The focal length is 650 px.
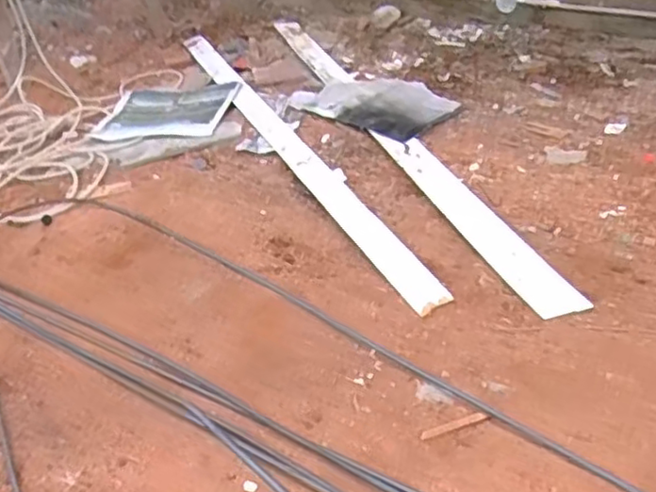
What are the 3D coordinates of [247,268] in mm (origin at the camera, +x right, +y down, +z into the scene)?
(-138, 38, 1122)

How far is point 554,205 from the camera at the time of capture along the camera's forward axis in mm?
1192

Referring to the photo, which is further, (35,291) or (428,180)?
(428,180)

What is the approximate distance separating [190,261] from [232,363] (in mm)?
274

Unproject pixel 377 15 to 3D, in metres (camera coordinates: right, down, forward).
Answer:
(0.156, -0.725, 2.059)

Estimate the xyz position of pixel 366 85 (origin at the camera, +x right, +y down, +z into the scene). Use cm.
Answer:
(9.6, -40.5, 164.9)

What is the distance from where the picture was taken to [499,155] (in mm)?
1350

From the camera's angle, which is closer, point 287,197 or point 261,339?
point 261,339

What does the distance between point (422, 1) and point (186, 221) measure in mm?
1139

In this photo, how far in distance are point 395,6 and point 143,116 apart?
86.1 centimetres

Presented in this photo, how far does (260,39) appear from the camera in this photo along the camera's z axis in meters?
2.037

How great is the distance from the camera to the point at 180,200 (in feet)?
4.439

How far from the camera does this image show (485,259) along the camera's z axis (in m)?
1.092

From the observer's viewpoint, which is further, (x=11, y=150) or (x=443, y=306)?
(x=11, y=150)

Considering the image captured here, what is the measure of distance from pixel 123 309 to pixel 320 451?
1.424 feet

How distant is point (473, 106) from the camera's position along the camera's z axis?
1519 mm

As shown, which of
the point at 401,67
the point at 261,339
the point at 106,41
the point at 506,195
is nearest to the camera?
the point at 261,339

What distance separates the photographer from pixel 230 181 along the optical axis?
1.421 metres

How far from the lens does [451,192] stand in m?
1.263

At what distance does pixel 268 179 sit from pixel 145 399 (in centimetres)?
65.5

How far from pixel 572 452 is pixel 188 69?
5.242 feet

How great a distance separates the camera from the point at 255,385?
2.891 ft

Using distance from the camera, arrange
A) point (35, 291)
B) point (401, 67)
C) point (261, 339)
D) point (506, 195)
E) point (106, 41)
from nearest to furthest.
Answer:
point (261, 339)
point (35, 291)
point (506, 195)
point (401, 67)
point (106, 41)
